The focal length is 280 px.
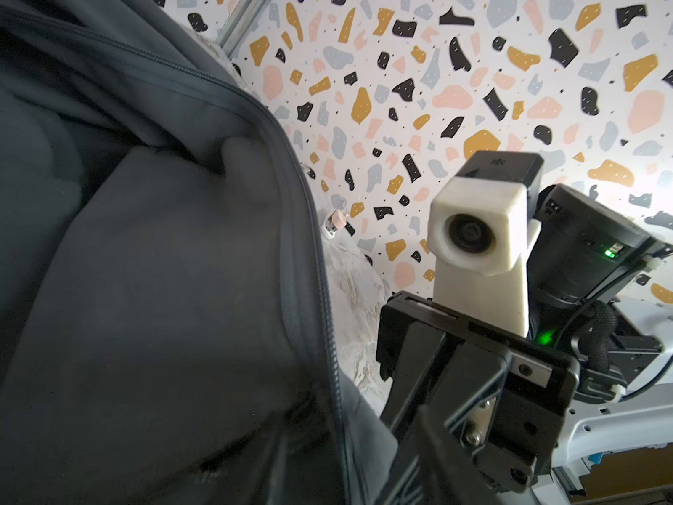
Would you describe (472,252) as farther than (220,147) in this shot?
No

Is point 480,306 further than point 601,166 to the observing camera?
No

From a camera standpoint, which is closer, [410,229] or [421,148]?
[421,148]

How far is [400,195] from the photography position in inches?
24.93

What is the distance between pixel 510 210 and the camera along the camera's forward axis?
9.9 cm

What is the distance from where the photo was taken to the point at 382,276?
2.260ft

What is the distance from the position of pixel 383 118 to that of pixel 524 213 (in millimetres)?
560

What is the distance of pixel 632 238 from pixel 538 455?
12.1 centimetres

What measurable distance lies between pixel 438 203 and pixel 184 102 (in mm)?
193

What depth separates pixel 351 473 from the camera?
0.301 feet

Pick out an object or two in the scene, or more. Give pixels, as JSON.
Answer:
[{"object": "zipper", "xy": [323, 270]}]

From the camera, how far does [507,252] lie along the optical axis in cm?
10.6

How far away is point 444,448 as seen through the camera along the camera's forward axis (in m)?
0.07

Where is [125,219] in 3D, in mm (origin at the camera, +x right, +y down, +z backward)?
(-113, -16, -159)

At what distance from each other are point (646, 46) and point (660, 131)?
0.13 metres

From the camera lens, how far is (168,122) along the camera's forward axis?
0.22 m

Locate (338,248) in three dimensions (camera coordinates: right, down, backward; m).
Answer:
(0.005, -0.005, -0.526)

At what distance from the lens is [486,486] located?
5.8 cm
